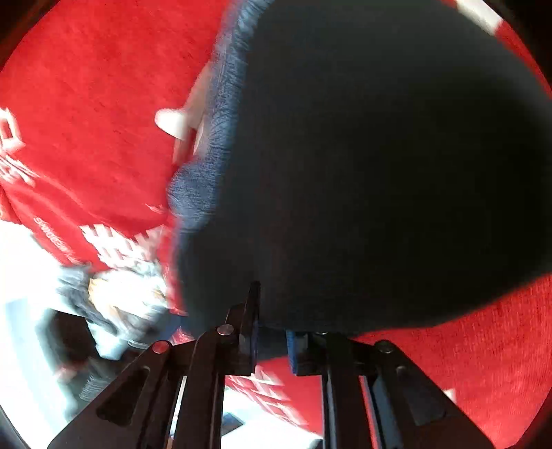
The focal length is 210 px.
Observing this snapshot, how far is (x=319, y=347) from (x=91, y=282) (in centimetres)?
98.4

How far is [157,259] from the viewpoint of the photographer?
26.03 inches

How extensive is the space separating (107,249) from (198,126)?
22.18 inches

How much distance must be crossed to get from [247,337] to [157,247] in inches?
25.02

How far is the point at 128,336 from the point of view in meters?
0.69

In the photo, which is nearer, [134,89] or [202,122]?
[134,89]

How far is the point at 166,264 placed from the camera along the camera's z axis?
586 mm

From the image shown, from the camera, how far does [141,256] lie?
59.7 cm

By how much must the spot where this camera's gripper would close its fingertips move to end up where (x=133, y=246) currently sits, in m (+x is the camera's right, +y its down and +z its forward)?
(-0.410, -0.001, 0.410)

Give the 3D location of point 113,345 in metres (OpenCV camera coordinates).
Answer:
(-0.700, 0.493, 0.654)

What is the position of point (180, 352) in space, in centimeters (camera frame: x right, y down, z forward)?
(-3.9, 5.1, 7.6)

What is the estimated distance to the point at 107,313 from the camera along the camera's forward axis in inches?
25.42

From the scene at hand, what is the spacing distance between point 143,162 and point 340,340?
0.31m

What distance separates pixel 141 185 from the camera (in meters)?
0.30

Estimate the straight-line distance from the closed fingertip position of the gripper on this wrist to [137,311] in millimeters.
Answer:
836

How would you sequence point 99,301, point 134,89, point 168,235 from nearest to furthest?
point 134,89, point 168,235, point 99,301

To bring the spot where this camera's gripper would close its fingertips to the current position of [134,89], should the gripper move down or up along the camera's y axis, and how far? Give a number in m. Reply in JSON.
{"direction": "up", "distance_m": 0.186}

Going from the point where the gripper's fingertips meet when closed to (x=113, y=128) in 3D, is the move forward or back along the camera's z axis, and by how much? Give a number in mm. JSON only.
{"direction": "forward", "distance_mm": 54}

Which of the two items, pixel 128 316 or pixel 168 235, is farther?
pixel 128 316

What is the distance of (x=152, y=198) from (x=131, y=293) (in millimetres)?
516

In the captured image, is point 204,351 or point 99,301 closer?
point 204,351

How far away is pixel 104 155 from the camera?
218 millimetres

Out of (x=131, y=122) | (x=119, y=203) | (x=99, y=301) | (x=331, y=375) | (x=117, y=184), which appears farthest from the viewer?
(x=99, y=301)

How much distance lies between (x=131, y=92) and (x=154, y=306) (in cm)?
72.3

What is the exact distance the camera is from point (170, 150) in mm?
238

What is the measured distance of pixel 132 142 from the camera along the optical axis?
0.21 metres

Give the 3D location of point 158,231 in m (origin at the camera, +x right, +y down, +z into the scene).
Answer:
(-0.313, -0.010, 0.537)
